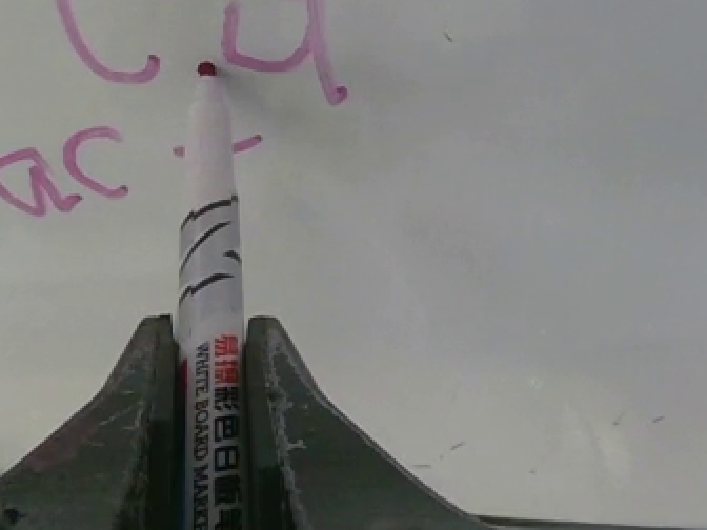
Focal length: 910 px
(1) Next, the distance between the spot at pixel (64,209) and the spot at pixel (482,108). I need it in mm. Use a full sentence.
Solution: The direct distance between the spot at pixel (64,209) and the spot at pixel (482,108) works out to 96 mm.
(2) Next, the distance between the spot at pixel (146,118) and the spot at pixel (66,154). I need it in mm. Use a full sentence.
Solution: The direct distance between the spot at pixel (146,118) and the spot at pixel (66,154) works out to 22 mm.
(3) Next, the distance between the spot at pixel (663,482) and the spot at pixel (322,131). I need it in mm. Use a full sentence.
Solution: The direct distance between the spot at pixel (663,482) and the spot at pixel (322,131) works out to 176 mm.
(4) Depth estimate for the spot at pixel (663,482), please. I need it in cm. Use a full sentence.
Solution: Looking through the camera, the spot at pixel (663,482) is about 29.3 cm away.
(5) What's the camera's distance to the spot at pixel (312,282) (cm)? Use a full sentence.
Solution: Measured from the camera, the spot at pixel (312,282) is 22.1 cm away.
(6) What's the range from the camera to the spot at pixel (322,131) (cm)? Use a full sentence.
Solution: The spot at pixel (322,131) appears at a camera distance of 18.2 cm.
